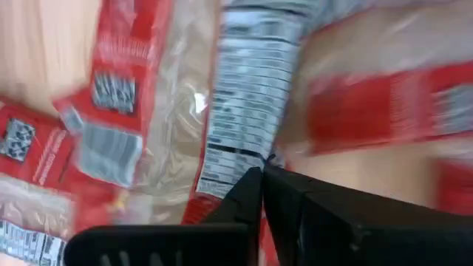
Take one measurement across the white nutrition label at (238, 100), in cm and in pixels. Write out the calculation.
Actual span ≈ 4.0 cm
Edge pixels: (212, 96), (284, 108)
Apparent span = √((284 - 212)² + (108 - 96)²) = 73 px
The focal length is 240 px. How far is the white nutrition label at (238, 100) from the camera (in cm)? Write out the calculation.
Distance = focal length × actual span / apparent span = 240 × 4.0 / 73 = 13.2 cm
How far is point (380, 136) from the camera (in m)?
0.13
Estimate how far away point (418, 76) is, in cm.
12.5
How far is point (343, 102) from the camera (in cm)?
13.8
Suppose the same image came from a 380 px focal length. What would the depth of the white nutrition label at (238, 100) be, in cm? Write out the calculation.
Distance = focal length × actual span / apparent span = 380 × 4.0 / 73 = 20.8 cm
